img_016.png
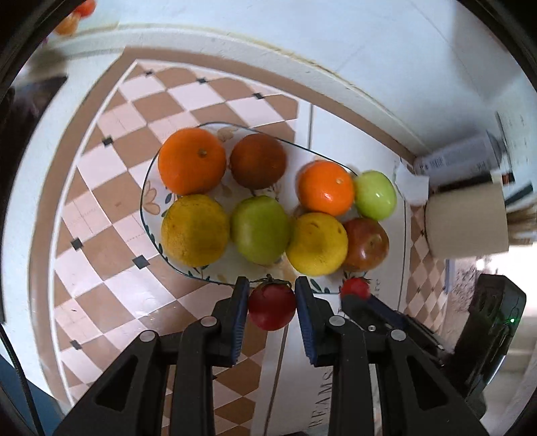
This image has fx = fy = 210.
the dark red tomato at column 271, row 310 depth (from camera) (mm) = 106
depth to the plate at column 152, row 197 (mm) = 165
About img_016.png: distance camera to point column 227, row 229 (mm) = 159
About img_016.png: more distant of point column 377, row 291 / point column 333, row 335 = point column 377, row 291
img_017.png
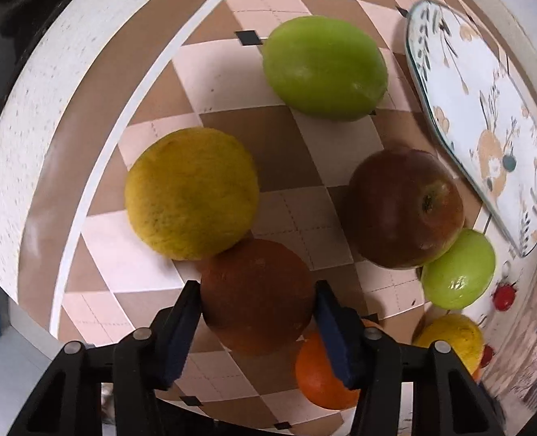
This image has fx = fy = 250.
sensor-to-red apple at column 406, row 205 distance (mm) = 93
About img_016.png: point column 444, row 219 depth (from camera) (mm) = 318
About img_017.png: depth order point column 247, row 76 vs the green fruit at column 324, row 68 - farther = point column 247, row 76
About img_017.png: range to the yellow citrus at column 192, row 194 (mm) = 82
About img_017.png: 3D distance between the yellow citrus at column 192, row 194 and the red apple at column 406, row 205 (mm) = 84
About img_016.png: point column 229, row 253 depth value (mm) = 201
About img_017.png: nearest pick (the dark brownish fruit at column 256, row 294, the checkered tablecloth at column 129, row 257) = dark brownish fruit
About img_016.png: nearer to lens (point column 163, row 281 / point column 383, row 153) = point column 163, row 281
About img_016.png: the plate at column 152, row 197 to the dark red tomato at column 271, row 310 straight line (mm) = 144
